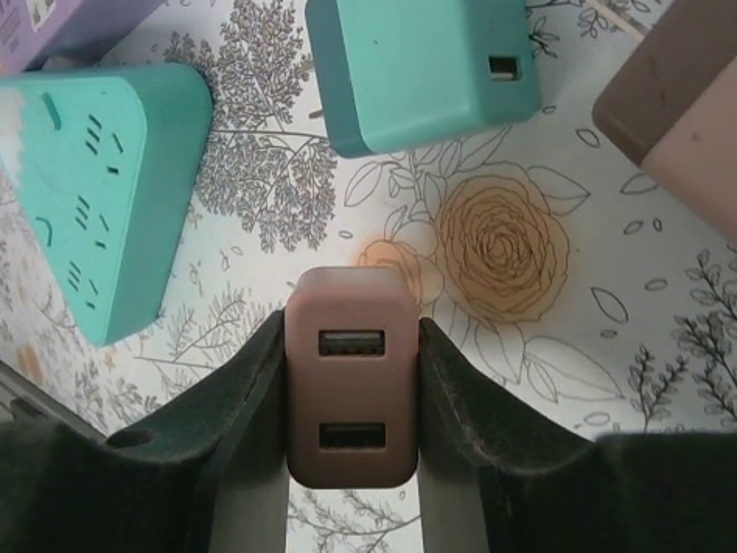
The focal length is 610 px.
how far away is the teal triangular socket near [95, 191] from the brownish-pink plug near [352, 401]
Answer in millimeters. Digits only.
175
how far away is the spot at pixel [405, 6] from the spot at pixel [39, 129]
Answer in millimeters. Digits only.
196
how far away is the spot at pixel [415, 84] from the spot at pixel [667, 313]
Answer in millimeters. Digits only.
71
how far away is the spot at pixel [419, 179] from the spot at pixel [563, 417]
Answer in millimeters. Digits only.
71
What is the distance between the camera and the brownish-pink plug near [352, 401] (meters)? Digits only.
0.120
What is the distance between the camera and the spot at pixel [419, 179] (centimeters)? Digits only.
16.6
